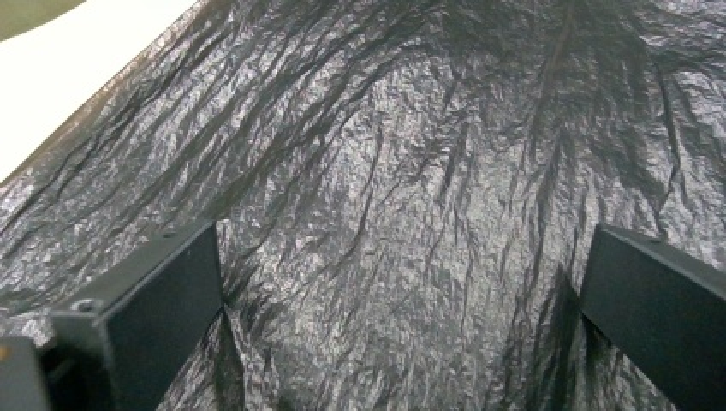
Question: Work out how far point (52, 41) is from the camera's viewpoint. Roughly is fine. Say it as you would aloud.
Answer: five inches

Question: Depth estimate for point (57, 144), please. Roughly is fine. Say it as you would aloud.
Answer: five inches

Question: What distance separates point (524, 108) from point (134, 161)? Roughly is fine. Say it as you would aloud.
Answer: five inches

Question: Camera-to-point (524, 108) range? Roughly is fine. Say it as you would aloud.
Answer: five inches

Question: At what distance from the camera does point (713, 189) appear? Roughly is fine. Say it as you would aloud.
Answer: four inches

